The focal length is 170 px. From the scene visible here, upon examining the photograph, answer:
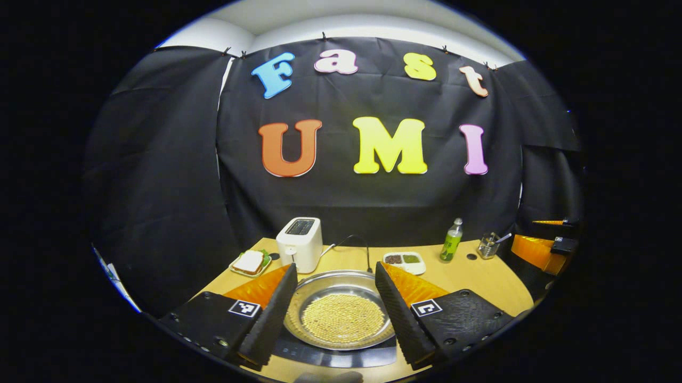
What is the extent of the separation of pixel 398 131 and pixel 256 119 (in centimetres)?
70.4

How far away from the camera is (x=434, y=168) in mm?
709

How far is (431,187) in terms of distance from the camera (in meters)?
0.726

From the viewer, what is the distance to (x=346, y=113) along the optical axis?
70.4 cm

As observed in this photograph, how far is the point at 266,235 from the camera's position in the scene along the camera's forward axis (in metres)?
0.831

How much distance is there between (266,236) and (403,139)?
2.894 feet

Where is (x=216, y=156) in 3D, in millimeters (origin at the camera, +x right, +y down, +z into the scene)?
(-653, -232, 711)

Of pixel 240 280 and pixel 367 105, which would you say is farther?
pixel 367 105

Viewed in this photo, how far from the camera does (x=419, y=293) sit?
0.278 ft

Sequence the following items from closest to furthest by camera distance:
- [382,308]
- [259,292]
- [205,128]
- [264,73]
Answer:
1. [259,292]
2. [382,308]
3. [205,128]
4. [264,73]

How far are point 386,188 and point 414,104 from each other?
501mm

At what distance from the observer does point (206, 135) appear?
0.621m

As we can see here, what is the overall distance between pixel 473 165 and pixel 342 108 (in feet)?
2.394

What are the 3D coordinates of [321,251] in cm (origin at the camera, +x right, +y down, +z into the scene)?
(-7.5, 26.7, 66.7)

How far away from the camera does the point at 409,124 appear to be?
0.689 meters

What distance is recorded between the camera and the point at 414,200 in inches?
29.41

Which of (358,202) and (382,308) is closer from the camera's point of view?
(382,308)

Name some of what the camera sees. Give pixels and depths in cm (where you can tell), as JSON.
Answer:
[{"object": "flat black induction cooktop", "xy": [341, 355]}, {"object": "light wooden table", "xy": [479, 276]}, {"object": "round stainless-steel pot", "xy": [341, 316], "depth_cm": 29.6}, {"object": "white two-slot toaster", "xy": [299, 244], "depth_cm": 49.1}, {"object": "white cap", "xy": [458, 221], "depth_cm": 49.1}, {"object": "utensil", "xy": [504, 238]}]
